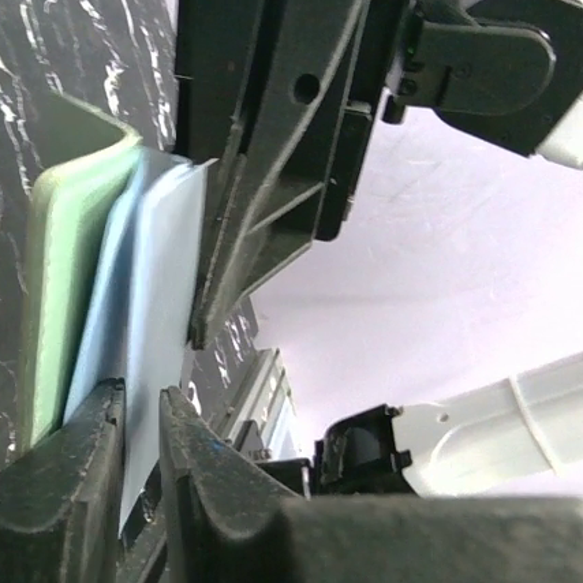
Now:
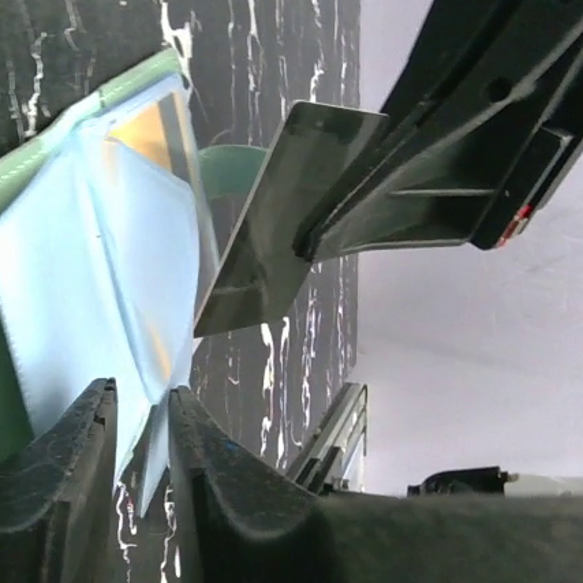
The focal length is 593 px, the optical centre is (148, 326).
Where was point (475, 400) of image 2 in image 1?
[378, 336]
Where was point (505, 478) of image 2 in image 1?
[392, 414]
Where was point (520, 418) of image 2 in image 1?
[422, 341]
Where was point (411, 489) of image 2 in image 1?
[317, 444]
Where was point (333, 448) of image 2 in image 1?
[251, 420]
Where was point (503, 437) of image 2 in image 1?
[412, 366]
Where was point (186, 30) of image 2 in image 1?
out of view
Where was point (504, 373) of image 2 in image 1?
[396, 304]
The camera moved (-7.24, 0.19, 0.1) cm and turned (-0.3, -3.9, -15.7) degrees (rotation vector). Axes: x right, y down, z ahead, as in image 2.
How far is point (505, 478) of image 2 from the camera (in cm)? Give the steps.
Same point in image 1: (392, 414)
Lens distortion: small
With the camera's turn undone = (392, 414) rotated by (0.3, 3.9, 15.7) degrees = (406, 483)
Shift in x = 406 - 505 = -99 px
Pixels from centre = 406 - 148 = 258 px
Depth = (focal length × move right - pixels from centre × move ahead) / shift = (593 × (-7.24) - 258 × 0.1) / (-99) = (-4293.32 - 25.8) / (-99) = -4319.12 / (-99) = 43.6 cm
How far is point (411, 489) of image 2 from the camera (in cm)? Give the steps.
Same point in image 1: (317, 444)
Lens distortion: small
With the camera's turn undone = (317, 444) rotated by (0.3, 3.9, 15.7) degrees = (322, 491)
Shift in x = 322 - 411 = -89 px
Pixels from centre = 322 - 148 = 174 px
Depth = (focal length × move right - pixels from centre × move ahead) / shift = (593 × (-7.24) - 174 × 0.1) / (-89) = (-4293.32 - 17.4) / (-89) = -4310.72 / (-89) = 48.4 cm
